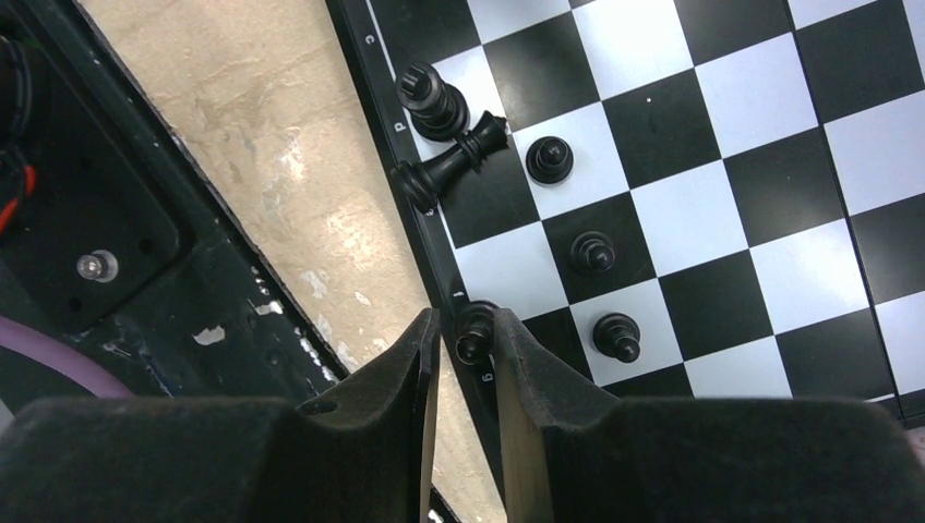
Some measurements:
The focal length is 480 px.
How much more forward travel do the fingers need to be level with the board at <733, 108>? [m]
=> 0.056
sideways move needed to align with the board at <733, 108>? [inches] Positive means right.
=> +3.5
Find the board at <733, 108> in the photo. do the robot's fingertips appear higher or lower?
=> lower
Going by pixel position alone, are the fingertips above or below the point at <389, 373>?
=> above
